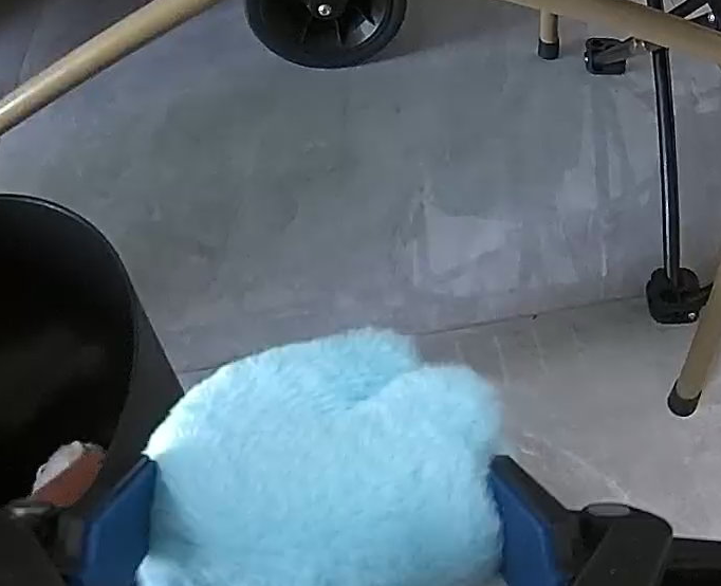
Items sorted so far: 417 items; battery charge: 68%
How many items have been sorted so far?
417 items
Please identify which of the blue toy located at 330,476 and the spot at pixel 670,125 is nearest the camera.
It's the blue toy located at 330,476.
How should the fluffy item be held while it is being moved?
Keep a gentle but steady squeeze on it from both sides, since it looks soft and could slip if held too loosely.
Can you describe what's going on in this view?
A gripper with blue pads is holding a fluffy light blue item above a smooth grey floor. A dark, open round container stands on the left with something reddish and white inside. Tan and black legs and a black wheel can be seen around the top and right edges.
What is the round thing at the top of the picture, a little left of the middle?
A black wheel
